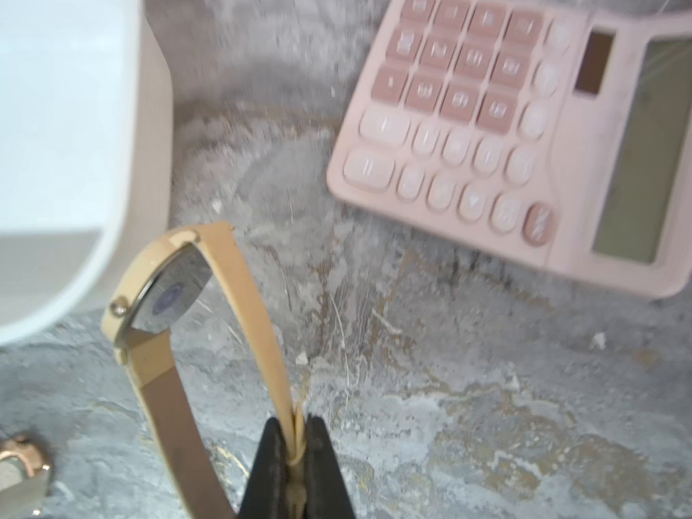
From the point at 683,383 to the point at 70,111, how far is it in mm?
338

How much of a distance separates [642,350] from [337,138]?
0.582 ft

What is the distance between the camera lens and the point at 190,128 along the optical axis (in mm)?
182

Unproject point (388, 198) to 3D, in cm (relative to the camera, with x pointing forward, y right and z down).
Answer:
(17.0, 1.9, -2.8)

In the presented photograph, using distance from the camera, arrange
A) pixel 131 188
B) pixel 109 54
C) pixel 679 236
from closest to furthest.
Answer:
pixel 131 188
pixel 679 236
pixel 109 54

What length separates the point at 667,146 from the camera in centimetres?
16.0

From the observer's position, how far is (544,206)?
0.165 metres

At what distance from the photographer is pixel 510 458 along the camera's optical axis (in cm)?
17.9

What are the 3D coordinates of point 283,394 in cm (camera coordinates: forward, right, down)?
(7.7, -1.4, 2.8)

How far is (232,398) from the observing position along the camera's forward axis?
170mm

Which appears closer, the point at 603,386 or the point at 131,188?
the point at 131,188

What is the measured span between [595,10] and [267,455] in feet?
0.872

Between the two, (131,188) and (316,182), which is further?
(316,182)

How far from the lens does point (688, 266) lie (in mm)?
153

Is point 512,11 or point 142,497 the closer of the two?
point 142,497

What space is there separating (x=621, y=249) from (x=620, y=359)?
0.202ft

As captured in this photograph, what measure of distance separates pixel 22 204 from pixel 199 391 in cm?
13.8

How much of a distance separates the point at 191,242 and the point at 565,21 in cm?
20.4

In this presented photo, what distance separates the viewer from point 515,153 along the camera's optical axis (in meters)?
0.170

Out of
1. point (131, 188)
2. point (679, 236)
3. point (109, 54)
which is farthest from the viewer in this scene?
point (109, 54)

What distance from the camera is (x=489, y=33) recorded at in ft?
0.591

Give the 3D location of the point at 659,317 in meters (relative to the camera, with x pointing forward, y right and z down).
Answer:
(0.193, 0.149, 0.025)

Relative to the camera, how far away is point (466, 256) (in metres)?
0.188
